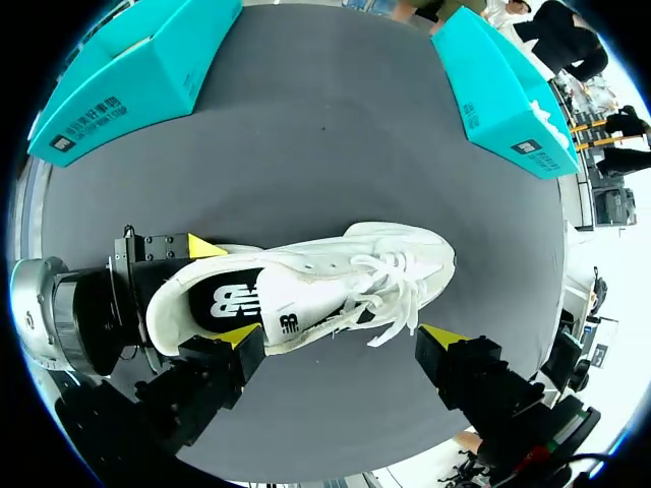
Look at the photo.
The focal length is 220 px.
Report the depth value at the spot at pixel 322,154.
22.2 cm.
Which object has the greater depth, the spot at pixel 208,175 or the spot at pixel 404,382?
The spot at pixel 404,382.
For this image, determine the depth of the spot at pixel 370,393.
24.9 cm.
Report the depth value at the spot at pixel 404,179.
24.8 cm.
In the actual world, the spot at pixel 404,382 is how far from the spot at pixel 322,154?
32.6 cm.
